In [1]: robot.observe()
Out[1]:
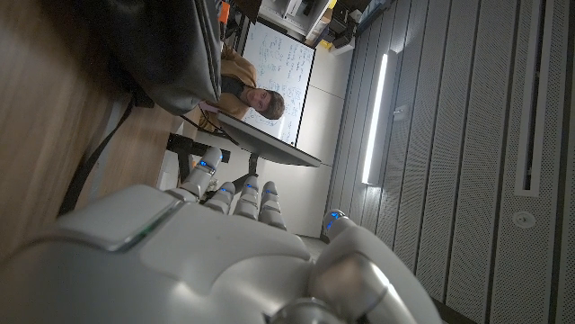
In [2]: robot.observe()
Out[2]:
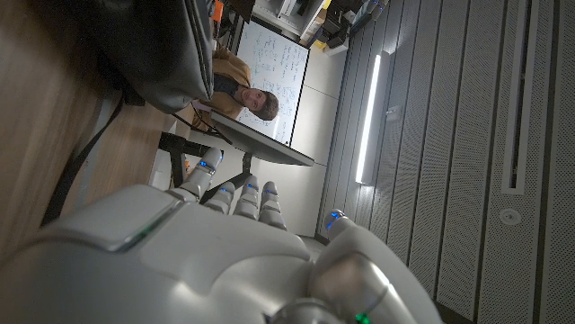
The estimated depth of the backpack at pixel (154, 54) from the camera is 0.2 meters.
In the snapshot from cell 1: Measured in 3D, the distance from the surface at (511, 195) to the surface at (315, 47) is 2.3 meters.
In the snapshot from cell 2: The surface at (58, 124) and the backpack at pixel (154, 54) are 0.1 meters apart.
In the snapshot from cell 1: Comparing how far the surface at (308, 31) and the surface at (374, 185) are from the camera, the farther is the surface at (308, 31).
